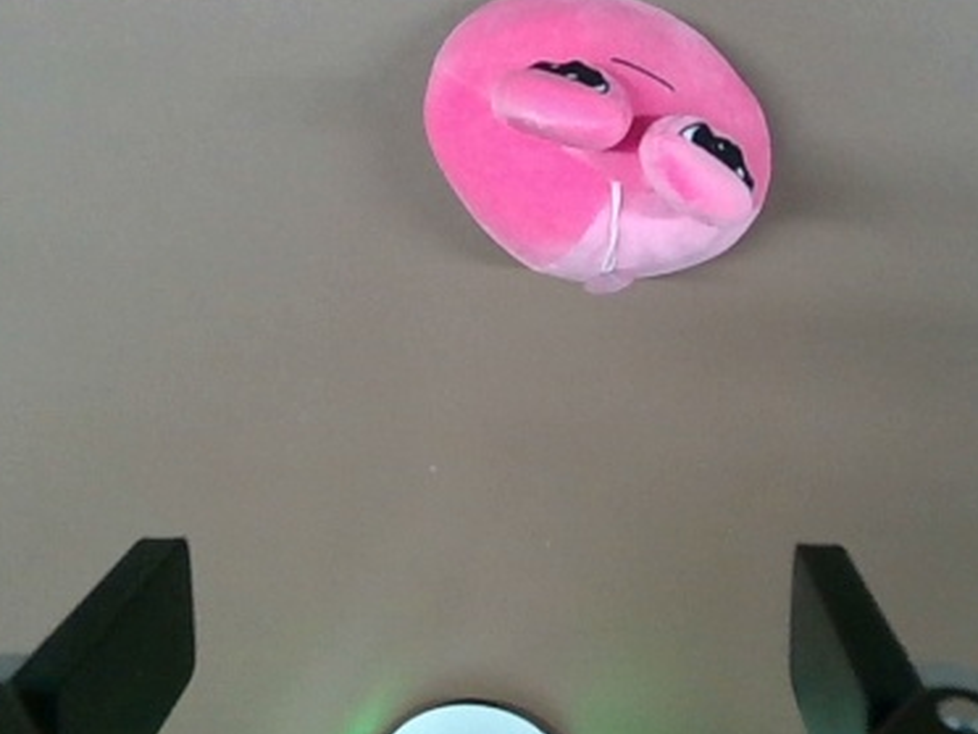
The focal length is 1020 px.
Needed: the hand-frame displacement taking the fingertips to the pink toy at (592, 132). Head 2.5 cm right, 7.7 cm up and 28.0 cm forward.
